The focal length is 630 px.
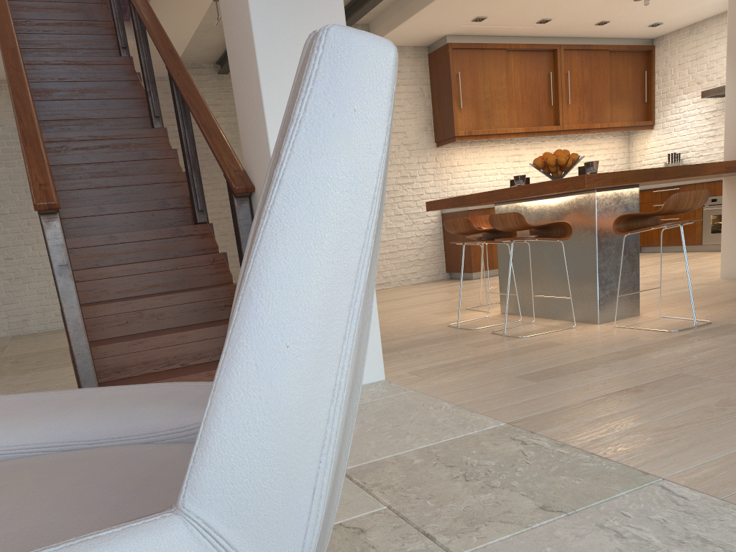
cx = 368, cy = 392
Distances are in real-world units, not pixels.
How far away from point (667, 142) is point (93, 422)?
373 inches

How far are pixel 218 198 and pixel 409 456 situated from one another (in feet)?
7.26

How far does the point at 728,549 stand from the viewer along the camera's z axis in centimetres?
138

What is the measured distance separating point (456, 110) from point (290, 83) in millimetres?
5206

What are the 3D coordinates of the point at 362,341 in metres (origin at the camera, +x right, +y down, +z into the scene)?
(-0.01, -0.06, 0.75)

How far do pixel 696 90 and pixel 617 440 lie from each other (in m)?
8.09

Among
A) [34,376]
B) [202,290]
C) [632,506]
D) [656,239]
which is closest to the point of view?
[632,506]

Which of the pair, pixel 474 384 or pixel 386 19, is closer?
pixel 474 384

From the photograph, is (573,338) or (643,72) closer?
(573,338)

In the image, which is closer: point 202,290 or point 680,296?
point 202,290

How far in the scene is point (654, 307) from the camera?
175 inches

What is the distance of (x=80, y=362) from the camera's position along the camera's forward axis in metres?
3.00

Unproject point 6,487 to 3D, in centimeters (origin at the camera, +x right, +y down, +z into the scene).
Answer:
(-59, 15, 102)

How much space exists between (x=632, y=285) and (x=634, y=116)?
5.86m

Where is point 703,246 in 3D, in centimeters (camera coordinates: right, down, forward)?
(425, -185, 794)

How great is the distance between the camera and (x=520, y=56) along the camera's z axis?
7.75 metres

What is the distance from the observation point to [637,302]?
418cm

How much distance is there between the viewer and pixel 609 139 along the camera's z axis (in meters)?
9.08

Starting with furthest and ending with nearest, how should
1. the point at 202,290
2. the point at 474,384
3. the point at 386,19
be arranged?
1. the point at 386,19
2. the point at 202,290
3. the point at 474,384

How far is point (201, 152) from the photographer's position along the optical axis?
3.73m

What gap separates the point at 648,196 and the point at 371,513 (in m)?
8.23

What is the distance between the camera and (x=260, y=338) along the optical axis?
651mm

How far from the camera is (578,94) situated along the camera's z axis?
26.8 feet
